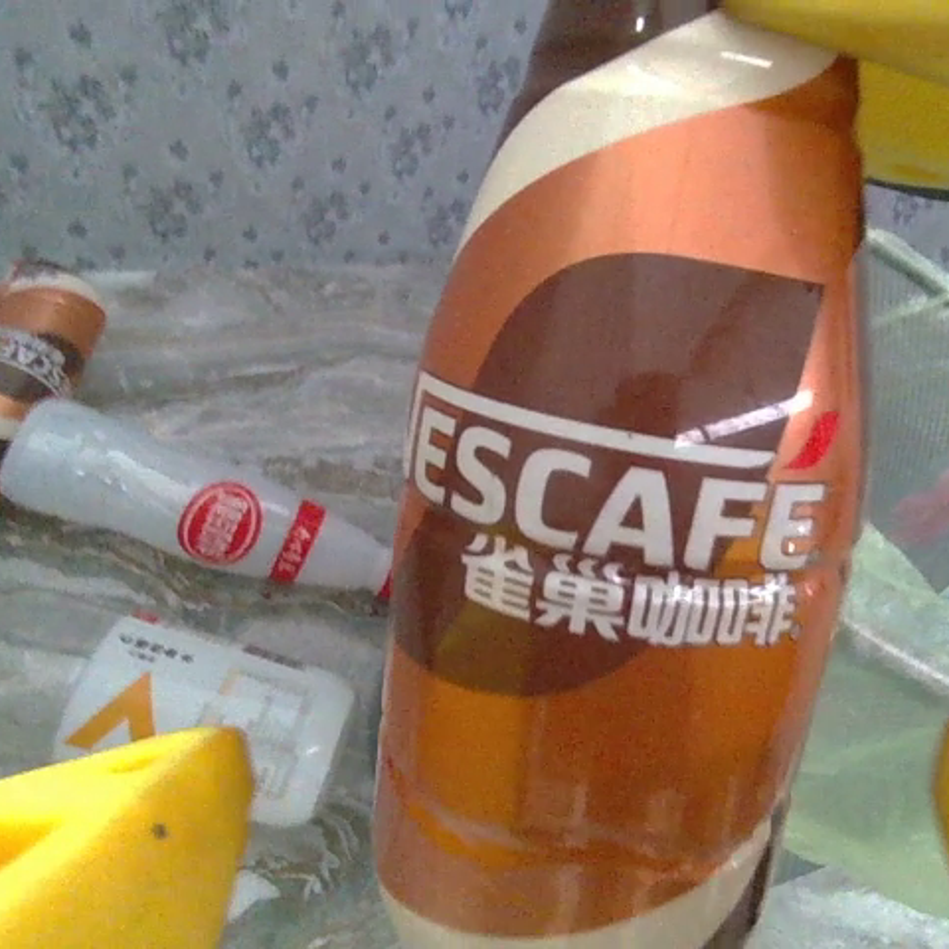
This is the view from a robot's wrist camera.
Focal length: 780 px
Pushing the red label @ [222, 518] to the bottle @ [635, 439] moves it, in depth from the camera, closer
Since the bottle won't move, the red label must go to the right in the image to meet it.
